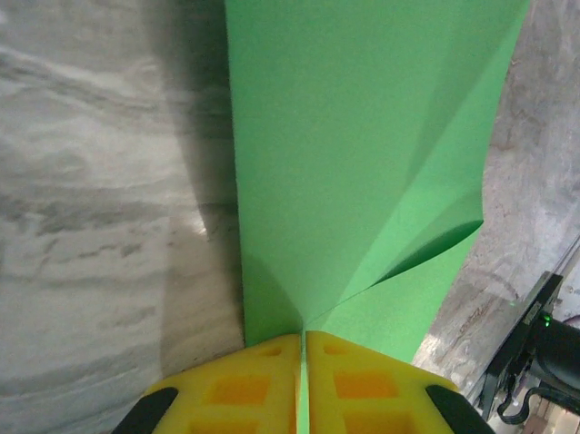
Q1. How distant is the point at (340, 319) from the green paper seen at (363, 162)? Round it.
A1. About 2 inches

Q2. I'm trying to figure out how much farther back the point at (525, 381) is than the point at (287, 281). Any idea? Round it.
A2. About 11 inches

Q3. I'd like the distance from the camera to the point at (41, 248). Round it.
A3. About 2 inches

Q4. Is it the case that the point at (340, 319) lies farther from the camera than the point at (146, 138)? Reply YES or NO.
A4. YES

